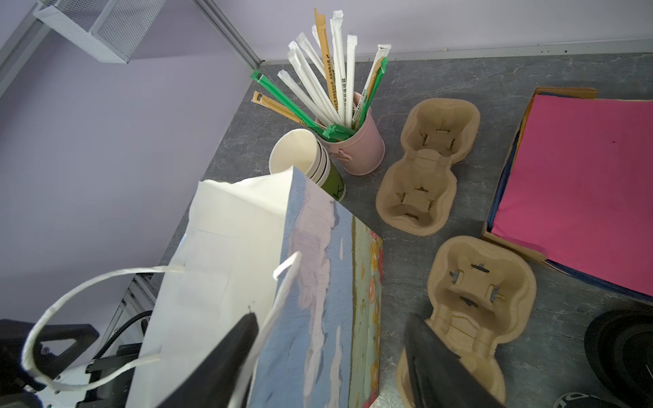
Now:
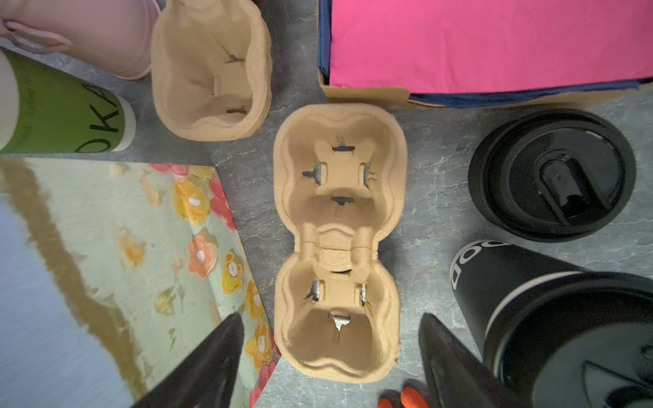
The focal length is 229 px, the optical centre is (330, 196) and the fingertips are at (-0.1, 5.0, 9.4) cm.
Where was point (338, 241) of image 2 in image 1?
[466, 327]
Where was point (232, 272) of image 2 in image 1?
[376, 311]
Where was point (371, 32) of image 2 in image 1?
[526, 215]
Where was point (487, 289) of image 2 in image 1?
out of view
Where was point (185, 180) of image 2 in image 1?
[375, 243]
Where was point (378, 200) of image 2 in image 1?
[501, 315]
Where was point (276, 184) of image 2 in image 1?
[433, 271]
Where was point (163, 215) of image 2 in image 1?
[369, 258]
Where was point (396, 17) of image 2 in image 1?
[545, 213]
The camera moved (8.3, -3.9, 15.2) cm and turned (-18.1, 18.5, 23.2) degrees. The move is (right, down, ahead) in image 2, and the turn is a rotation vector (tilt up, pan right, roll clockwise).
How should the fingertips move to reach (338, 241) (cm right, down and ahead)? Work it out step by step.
Same point in image 1: (466, 327)
Lens distortion: small
Without the rotation = (466, 327) rotated by (18.1, -18.5, -23.2) degrees = (392, 198)
Shift in x = 392 − 338 = 54 px
Pixels from centre = 392 − 330 = 62 px
Depth = (focal length × move right − pixels from centre × move ahead) ÷ shift = (229 × 8.3 − 62 × 15.2) ÷ 54 = (1900.7 − 942.4) ÷ 54 = 958.3 ÷ 54 = 17.7 cm
Right of the camera ≈ 0.6 cm
Down from the camera ≈ 3.3 cm
From the fingertips = (right, down, depth) − fingertips = (0.6, 3.3, 17.7) − (-0.1, 5.0, 9.4) = (0.7, -1.7, 8.3) cm
Between the fingers? no
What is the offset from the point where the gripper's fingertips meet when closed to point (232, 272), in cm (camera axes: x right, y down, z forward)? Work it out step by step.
Same point in image 1: (376, 311)
Lens distortion: small
Without the rotation = (376, 311) rotated by (18.1, -18.5, -23.2) degrees = (325, 220)
Shift in x = 325 − 232 = 93 px
Pixels from centre = 325 − 330 = -5 px
Depth = (focal length × move right − pixels from centre × move ahead) ÷ shift = (229 × 8.3 − (-5) × 15.2) ÷ 93 = (1900.7 − (-76)) ÷ 93 = 1976.7 ÷ 93 = 21.3 cm
Right of the camera ≈ -9.1 cm
Down from the camera ≈ 6.6 cm
From the fingertips = (right, down, depth) − fingertips = (-9.1, 6.6, 21.3) − (-0.1, 5.0, 9.4) = (-9.0, 1.6, 11.9) cm
Between the fingers? no
